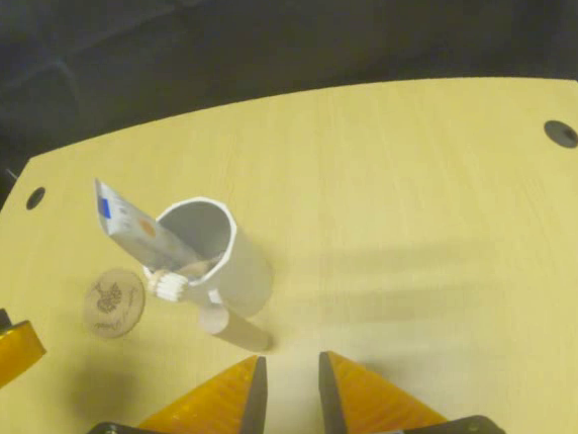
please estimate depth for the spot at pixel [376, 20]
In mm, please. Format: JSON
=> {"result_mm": 378}
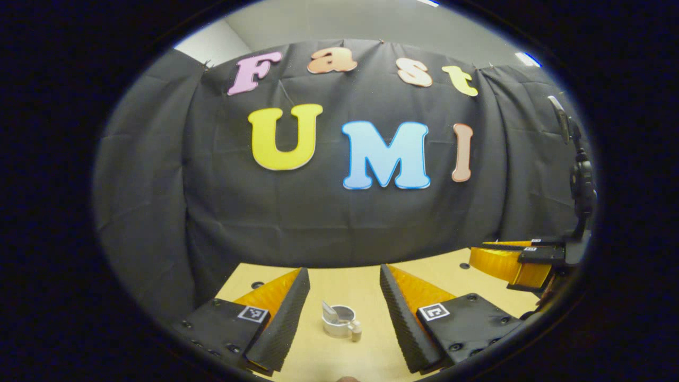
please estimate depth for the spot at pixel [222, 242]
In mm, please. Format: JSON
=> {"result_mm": 678}
